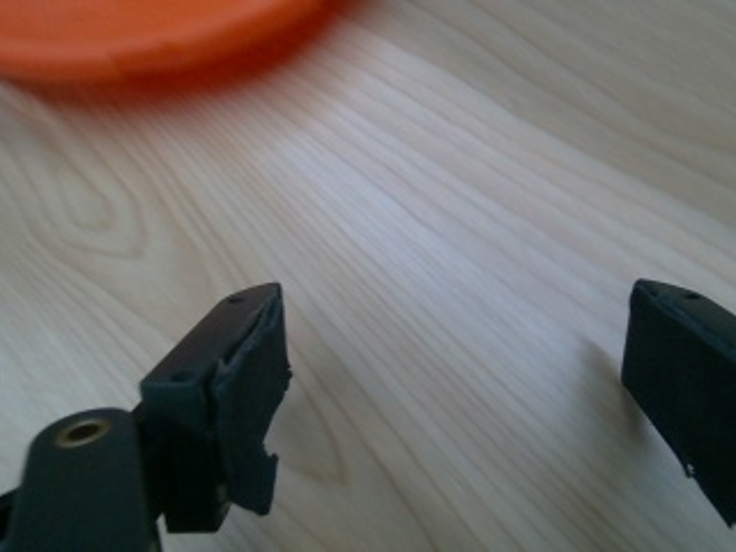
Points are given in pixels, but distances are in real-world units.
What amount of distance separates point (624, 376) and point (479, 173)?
0.062 metres

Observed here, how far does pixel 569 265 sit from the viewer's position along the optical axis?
0.116 metres

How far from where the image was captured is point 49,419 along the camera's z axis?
117 mm

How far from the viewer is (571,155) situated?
0.131 metres

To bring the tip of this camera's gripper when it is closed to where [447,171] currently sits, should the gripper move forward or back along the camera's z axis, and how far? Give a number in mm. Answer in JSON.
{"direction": "forward", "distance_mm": 22}

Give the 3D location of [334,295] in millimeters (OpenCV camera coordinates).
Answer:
(-8, 5, 121)

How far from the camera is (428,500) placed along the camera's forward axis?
98mm

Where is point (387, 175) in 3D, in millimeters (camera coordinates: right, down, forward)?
(6, -27, 135)

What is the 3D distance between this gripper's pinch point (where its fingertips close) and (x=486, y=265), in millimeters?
16

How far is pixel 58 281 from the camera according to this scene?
0.133 meters

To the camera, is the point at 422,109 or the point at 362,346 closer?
the point at 362,346

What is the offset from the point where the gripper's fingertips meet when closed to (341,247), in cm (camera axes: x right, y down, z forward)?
(-2.5, -1.4, 1.6)

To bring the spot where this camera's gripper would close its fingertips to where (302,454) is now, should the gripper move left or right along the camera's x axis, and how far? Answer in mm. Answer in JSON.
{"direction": "left", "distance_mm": 33}

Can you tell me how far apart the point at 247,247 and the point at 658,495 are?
0.353 feet

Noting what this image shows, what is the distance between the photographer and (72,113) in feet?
0.523

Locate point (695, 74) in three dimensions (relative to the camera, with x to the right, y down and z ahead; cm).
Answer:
(9.7, -5.9, 13.8)

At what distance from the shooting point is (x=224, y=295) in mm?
125

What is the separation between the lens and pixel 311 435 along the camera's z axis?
0.352ft

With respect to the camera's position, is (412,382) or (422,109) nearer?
(412,382)

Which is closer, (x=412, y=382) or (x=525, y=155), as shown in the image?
(x=412, y=382)

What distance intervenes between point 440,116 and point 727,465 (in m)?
0.111

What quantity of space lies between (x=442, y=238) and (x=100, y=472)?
0.089 meters

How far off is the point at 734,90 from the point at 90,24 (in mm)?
202

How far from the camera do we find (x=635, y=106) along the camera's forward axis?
0.444 ft

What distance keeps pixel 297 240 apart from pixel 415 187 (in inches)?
1.32
